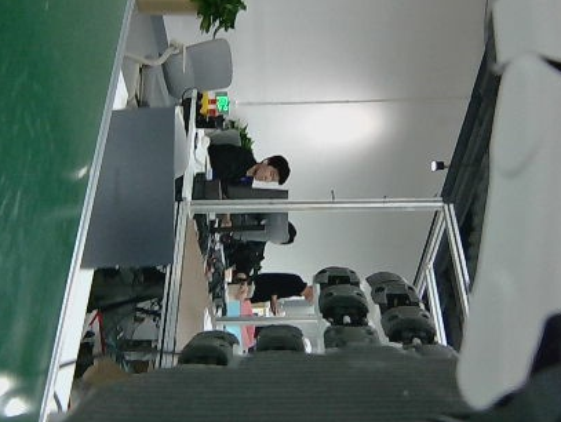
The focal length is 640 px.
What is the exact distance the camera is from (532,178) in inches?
3.71

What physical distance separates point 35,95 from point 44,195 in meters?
0.065

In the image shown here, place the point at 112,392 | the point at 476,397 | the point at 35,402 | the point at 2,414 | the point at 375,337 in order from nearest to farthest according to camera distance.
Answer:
1. the point at 476,397
2. the point at 112,392
3. the point at 375,337
4. the point at 2,414
5. the point at 35,402

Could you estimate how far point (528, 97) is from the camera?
4.25 inches

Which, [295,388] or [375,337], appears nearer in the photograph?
[295,388]

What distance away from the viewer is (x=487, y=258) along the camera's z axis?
9.8 centimetres

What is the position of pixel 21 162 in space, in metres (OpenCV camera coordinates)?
(-0.157, -0.030, 0.386)

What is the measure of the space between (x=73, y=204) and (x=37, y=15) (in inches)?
5.46

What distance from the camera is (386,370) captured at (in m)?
0.109

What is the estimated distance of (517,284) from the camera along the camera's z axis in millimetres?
89

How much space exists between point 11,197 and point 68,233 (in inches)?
3.75

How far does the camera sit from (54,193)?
0.441 metres

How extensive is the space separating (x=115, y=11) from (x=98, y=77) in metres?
0.108

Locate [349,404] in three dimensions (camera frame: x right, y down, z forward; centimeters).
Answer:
(1.1, 3.0, 10.0)

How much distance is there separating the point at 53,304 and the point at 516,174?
15.33 inches

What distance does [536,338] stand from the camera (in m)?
0.086

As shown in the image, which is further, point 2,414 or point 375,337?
point 2,414

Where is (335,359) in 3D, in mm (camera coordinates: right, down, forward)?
(10, 27, 119)

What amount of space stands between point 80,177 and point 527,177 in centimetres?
44.5

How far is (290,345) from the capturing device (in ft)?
0.658

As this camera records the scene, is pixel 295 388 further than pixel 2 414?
No

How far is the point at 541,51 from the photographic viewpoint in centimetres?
10.8

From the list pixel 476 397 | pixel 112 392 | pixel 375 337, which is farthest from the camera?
pixel 375 337
